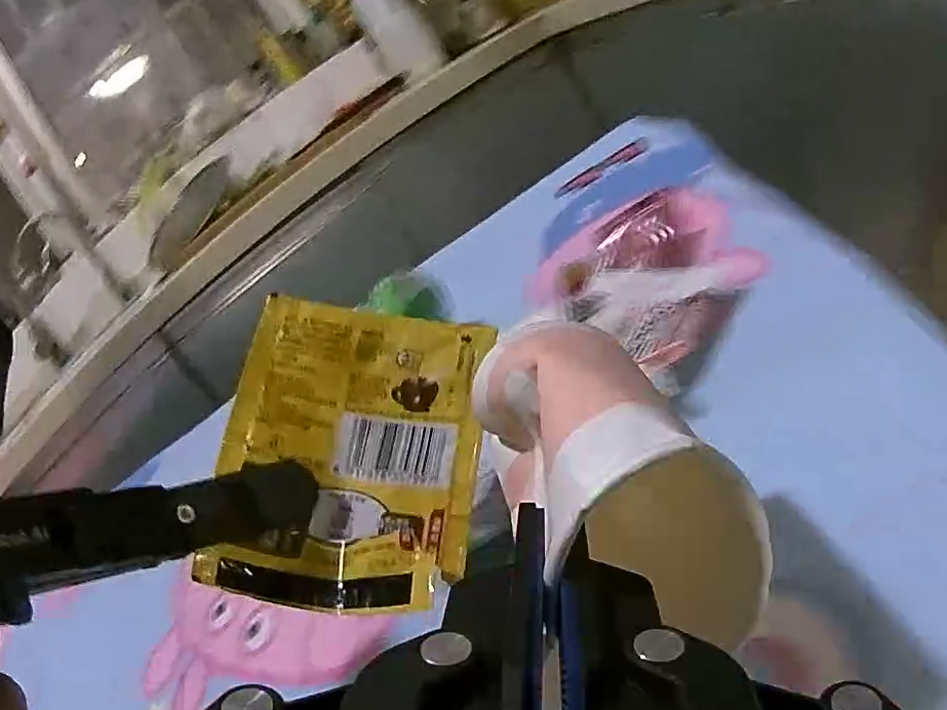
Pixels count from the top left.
> Filling the blank in 'the pink-and-white paper cup is to the ___ of the barcode', which word makes it false, left or right?
A) right
B) left
B) left
> Pick the item nearer the photo's left edge: the pink-and-white paper cup or the barcode?
A) the pink-and-white paper cup
B) the barcode
B) the barcode
